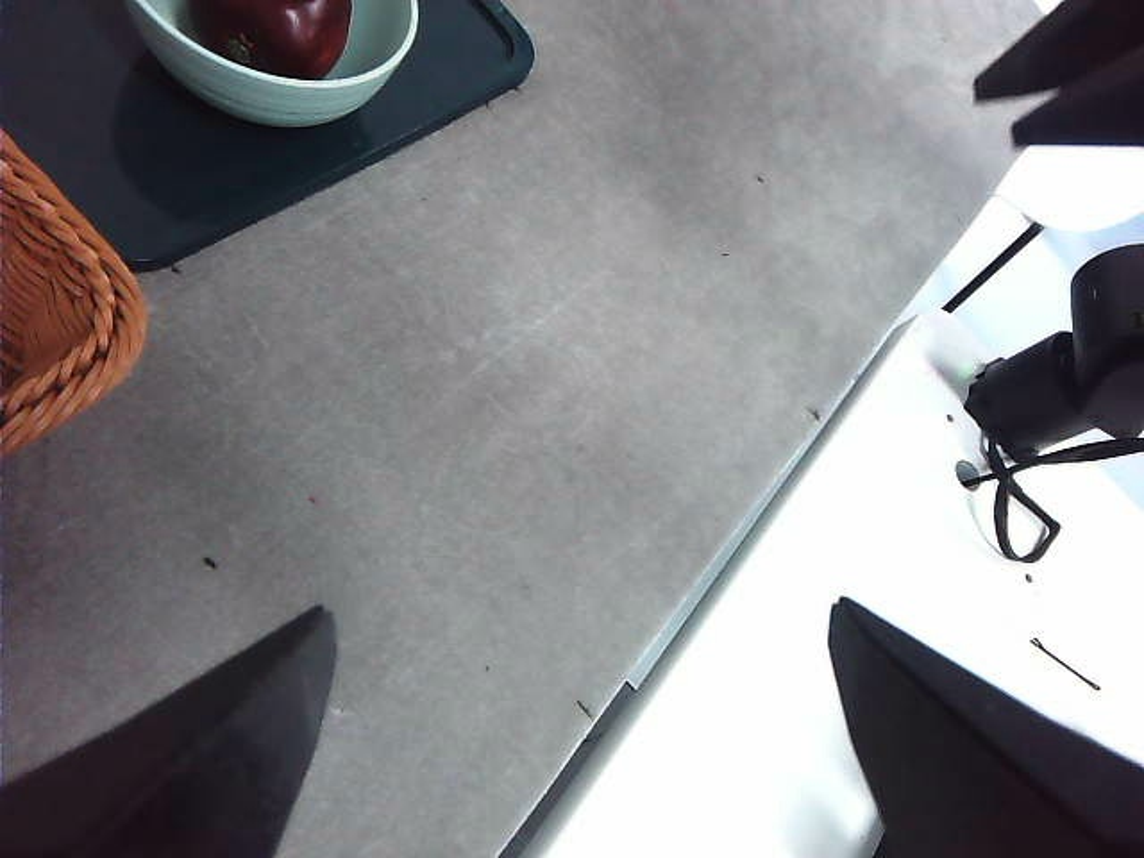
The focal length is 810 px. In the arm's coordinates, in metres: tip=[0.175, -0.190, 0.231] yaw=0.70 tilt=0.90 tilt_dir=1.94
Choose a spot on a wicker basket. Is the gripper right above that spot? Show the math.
Wicker basket: pixel (74, 311)
Spot straight below the gripper: (368, 760)
Offset right in the picture ≈ -0.118 m
Offset up in the picture ≈ 0.124 m
Picture right, in the arm's axes = (cos(yaw), sin(yaw)) = (cos(0.70), sin(0.70)) = (0.765, 0.644)
Picture up, in the arm's axes = (-sin(yaw), cos(yaw)) = (-0.644, 0.765)
Move = offset right × picture right + offset up × picture up = -0.118 × (0.765, 0.644) + 0.124 × (-0.644, 0.765) = (-0.170, 0.019) m
New position = tip + move = (0.175, -0.190) + (-0.170, 0.019) = (0.005, -0.171) m
Length of the move = √((-0.170)² + 0.019²) = 0.171 m
Lined up (within 0.02 m)? 0.171 ≥ 0.02, so no
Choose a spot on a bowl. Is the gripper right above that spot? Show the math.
Bowl: pixel (168, 31)
Spot straight below the gripper: (368, 760)
Offset right in the picture ≈ -0.114 m
Offset up in the picture ≈ 0.241 m
Picture right, in the arm's axes = (cos(yaw), sin(yaw)) = (cos(0.70), sin(0.70)) = (0.765, 0.644)
Picture up, in the arm's axes = (-sin(yaw), cos(yaw)) = (-0.644, 0.765)
Move = offset right × picture right + offset up × picture up = -0.114 × (0.765, 0.644) + 0.241 × (-0.644, 0.765) = (-0.242, 0.111) m
New position = tip + move = (0.175, -0.190) + (-0.242, 0.111) = (-0.067, -0.079) m
Length of the move = √((-0.242)² + 0.111²) = 0.266 m
Lined up (within 0.02 m)? 0.266 ≥ 0.02, so no
